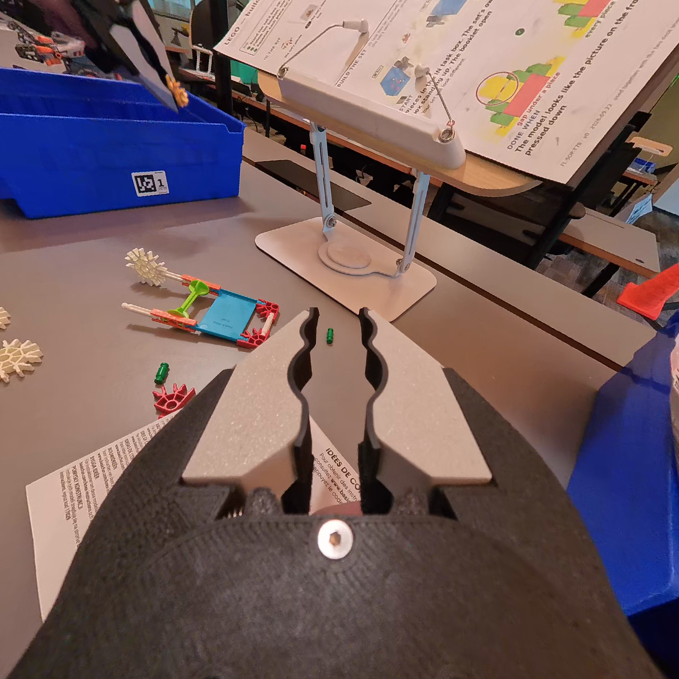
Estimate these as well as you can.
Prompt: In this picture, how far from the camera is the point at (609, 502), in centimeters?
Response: about 16.6 cm

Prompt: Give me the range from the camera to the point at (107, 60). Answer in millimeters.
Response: about 356 mm

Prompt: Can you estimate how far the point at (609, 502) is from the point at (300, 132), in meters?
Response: about 2.635 m

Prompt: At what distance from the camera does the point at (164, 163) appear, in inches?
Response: about 15.0 in

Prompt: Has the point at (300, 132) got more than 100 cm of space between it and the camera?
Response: yep

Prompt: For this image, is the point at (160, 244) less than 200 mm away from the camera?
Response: nope

